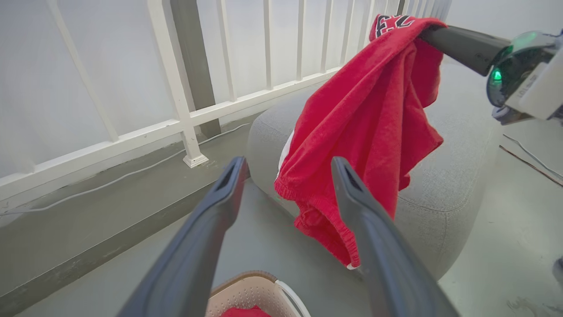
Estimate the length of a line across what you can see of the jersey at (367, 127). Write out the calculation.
True size ≈ 12.7 cm
Endpoints: (314, 92), (420, 161)
Size in pixels = √((420 - 314)² + (161 - 92)²) = 126 px
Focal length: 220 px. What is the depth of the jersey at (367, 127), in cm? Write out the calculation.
Distance = focal length × true size / size in pixels = 220 × 12.7 / 126 = 22.2 cm
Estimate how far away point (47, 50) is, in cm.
58.9
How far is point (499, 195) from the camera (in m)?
0.78
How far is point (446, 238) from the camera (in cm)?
33.8
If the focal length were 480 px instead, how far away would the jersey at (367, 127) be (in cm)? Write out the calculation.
Distance = focal length × true size / size in pixels = 480 × 12.7 / 126 = 48.4 cm
